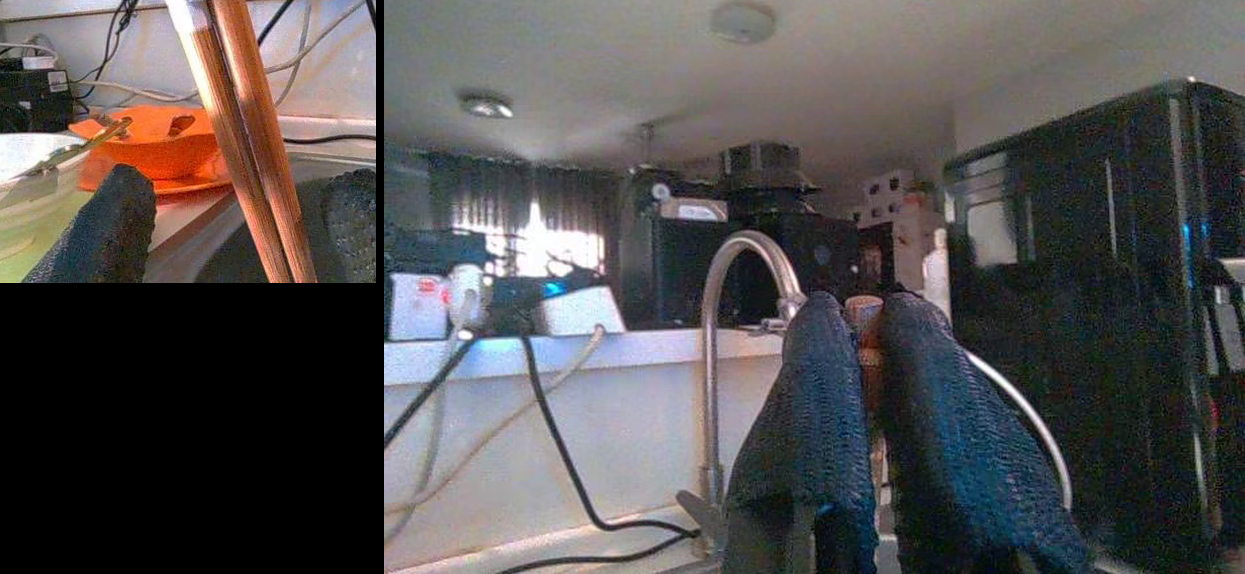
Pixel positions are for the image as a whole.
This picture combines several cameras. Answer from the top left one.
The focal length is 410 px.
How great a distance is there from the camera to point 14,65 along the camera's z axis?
0.713 meters

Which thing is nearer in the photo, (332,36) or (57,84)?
(332,36)

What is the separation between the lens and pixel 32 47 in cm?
78.3

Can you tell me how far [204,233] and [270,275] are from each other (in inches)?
8.10

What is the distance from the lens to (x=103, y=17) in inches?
28.04

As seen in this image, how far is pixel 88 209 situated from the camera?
7.9cm

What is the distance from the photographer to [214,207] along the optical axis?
0.362 m

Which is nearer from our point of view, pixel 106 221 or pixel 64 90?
pixel 106 221

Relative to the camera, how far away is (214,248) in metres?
0.297

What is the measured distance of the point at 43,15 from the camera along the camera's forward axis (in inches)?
30.40

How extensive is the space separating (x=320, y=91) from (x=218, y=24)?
49.1 centimetres

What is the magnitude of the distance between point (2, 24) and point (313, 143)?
0.672m

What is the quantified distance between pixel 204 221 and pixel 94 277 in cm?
27.6

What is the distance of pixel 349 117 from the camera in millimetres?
529

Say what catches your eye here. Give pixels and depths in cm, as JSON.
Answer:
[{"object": "chopsticks", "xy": [262, 191], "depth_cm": 9.6}]

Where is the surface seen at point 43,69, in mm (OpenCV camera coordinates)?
(-243, -120, 701)

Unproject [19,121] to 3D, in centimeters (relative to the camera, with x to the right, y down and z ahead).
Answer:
(-26.7, -3.2, 66.3)

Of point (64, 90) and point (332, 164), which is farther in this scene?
point (64, 90)
